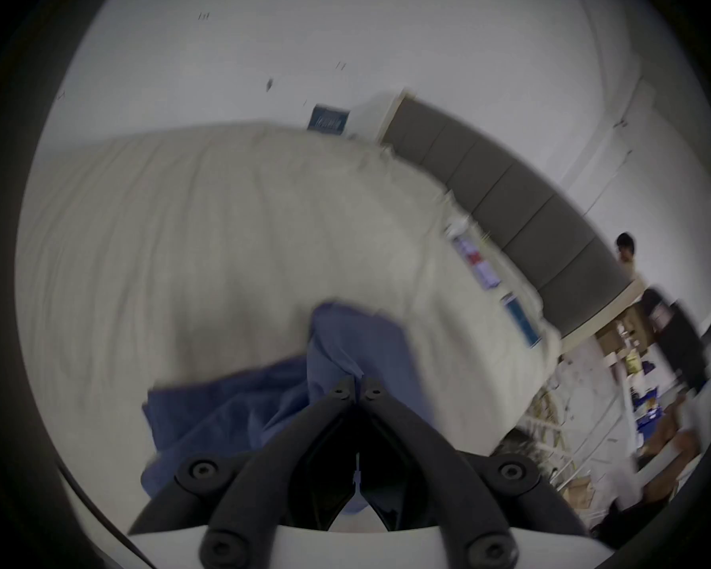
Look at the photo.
What depth does the camera see the surface at (489, 171) at? Answer in metres. 0.570m.
What depth does the camera see the surface at (321, 222) at? Answer in metres. 0.369m.
What depth does the camera see the surface at (198, 309) at? Answer in metres. 0.214m.
What depth does the camera see the surface at (452, 371) at? Answer in metres. 0.289m.
